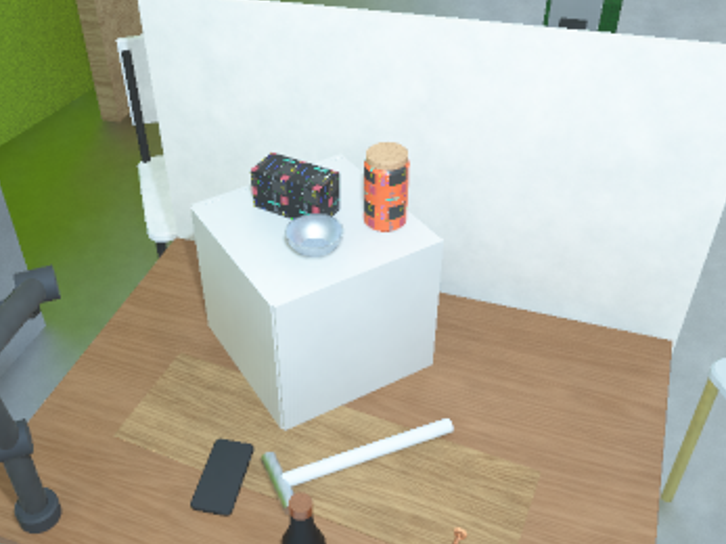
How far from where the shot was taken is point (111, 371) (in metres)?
1.524

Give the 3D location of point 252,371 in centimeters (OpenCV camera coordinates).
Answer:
(-19.7, 17.6, 146.0)

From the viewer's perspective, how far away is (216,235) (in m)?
1.379

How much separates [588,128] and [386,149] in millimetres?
351

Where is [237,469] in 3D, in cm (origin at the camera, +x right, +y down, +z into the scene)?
(-20.6, 32.5, 134.6)

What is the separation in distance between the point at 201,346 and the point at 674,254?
2.852ft

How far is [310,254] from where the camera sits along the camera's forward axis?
1.305 metres

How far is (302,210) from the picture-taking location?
4.556 ft

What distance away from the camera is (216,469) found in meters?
1.345

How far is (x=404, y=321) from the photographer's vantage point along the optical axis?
1.433 m

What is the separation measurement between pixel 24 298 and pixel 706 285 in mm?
2277

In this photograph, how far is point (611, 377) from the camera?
5.037ft

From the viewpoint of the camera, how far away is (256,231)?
138.9 cm

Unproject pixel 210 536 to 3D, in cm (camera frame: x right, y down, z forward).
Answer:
(-23.5, 40.9, 125.8)

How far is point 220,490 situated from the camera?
131.3 cm

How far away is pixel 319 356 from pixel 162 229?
103.2cm
